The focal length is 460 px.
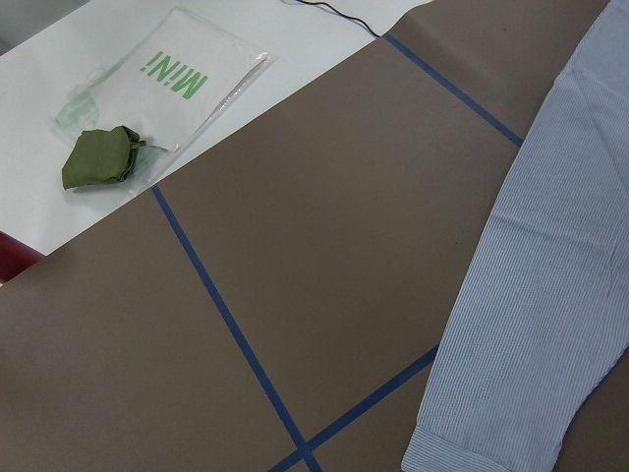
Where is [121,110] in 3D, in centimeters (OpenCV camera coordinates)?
(-36.6, -24.2, 86.3)

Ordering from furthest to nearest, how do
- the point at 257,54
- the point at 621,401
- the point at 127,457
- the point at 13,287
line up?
the point at 257,54 → the point at 13,287 → the point at 127,457 → the point at 621,401

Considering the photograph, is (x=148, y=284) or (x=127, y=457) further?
(x=148, y=284)

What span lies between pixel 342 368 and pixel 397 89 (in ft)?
1.230

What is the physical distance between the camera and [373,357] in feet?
1.546

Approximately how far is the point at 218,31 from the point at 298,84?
231 mm

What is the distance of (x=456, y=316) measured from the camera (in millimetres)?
471

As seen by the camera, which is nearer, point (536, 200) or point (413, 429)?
point (413, 429)

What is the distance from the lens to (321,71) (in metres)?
0.807

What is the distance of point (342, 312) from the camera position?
49.9 cm

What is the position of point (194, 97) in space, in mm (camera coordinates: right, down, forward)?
(-222, -258, 838)

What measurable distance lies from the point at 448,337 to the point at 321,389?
13.9 centimetres

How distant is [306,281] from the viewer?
523 mm

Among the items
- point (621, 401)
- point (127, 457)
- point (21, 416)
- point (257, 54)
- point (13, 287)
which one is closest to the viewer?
point (621, 401)

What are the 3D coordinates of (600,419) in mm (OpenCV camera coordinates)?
(256, 162, 408)

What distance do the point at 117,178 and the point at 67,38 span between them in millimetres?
483

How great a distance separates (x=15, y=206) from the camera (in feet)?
2.654

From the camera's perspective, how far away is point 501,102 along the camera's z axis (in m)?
0.576

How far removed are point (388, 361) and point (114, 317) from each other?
33.2 centimetres

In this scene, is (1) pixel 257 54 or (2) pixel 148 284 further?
(1) pixel 257 54

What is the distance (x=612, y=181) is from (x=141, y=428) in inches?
22.73

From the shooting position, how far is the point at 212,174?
2.032 feet

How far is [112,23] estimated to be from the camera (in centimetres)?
99.2
